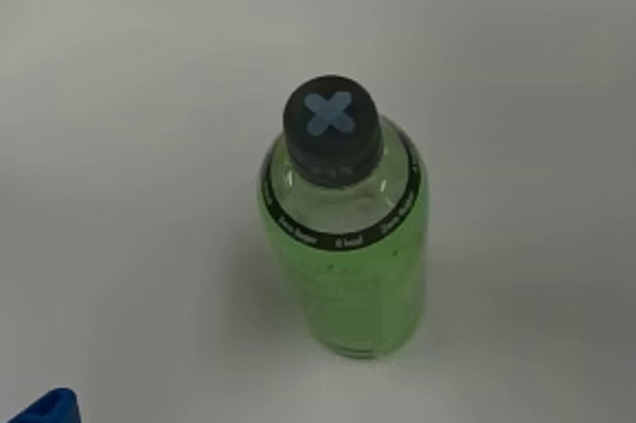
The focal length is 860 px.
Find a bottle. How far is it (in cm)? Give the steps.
Position in the image: (345, 202)
Edge pixels: (262, 216), (426, 216)
Span in pixels = 426 − 262 = 164 px
Physical span ≈ 5.9 cm
Depth = focal length × physical span ÷ span in pixels = 860 × 5.9 ÷ 164 = 30.9 cm
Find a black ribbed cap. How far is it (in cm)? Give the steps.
Position in the image: (327, 130)
Edge pixels: (332, 77), (332, 187)
Span in pixels = 187 − 77 = 110 px
Physical span ≈ 3.5 cm
Depth = focal length × physical span ÷ span in pixels = 860 × 3.5 ÷ 110 = 27.4 cm
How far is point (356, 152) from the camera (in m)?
0.267
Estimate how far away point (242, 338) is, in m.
0.448
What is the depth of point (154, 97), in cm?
51.2
